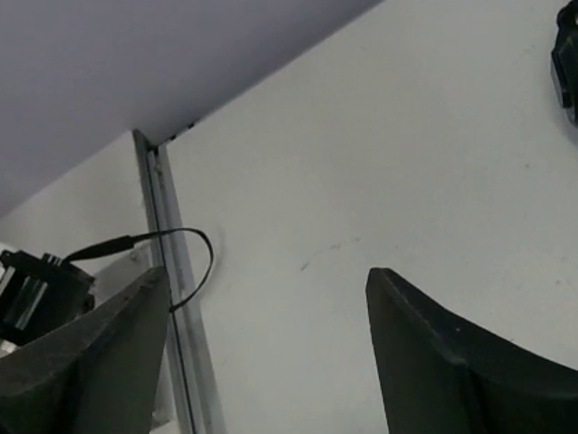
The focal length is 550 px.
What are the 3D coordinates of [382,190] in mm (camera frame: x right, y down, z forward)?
(86, -25, 504)

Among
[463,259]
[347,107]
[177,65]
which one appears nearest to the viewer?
[463,259]

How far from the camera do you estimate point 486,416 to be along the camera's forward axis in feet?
0.230

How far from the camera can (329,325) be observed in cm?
46.6

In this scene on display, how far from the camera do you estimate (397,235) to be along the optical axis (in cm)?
47.4

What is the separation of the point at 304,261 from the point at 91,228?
30.1 centimetres

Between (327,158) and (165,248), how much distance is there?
20.4cm

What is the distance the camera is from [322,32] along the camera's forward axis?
68.1cm

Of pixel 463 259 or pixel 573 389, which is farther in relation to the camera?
pixel 463 259

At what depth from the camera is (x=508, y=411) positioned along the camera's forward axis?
0.063 metres

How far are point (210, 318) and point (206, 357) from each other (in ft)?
0.122

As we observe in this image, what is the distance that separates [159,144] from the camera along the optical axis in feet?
2.414

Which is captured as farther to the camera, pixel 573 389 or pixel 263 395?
pixel 263 395

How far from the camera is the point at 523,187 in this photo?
441mm

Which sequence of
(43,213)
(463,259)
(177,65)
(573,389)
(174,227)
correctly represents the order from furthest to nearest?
(43,213) → (177,65) → (174,227) → (463,259) → (573,389)

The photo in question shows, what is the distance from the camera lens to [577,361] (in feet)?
1.210

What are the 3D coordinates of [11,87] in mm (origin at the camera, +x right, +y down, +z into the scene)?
(-326, -152, 621)

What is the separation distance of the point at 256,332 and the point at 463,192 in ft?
0.720

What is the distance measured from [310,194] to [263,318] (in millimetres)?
130

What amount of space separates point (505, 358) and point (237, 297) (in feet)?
1.477

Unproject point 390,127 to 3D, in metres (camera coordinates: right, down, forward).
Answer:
(0.099, -0.088, 0.532)

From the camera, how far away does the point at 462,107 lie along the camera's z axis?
19.83 inches

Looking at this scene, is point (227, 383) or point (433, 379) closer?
point (433, 379)
